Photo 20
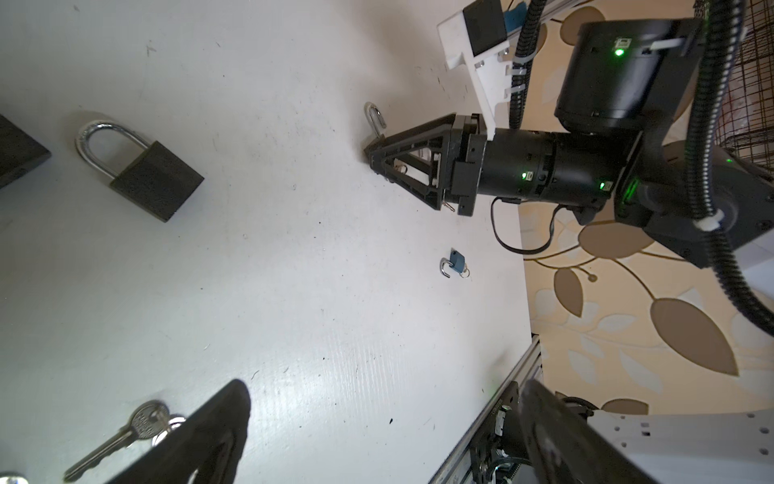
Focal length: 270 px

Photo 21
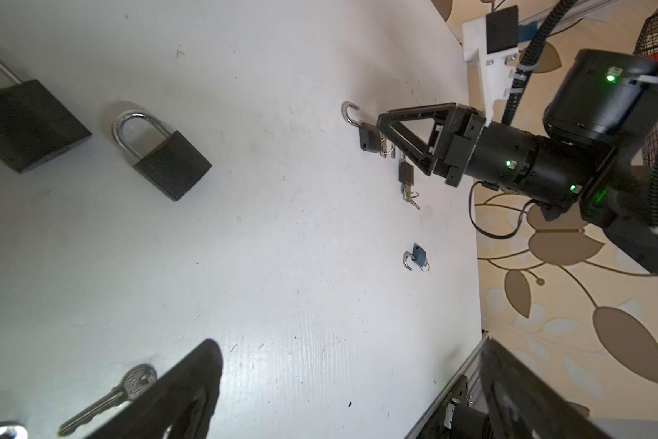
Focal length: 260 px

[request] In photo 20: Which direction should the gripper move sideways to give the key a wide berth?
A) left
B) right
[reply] B)
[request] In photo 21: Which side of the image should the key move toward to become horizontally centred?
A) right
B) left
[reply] A)
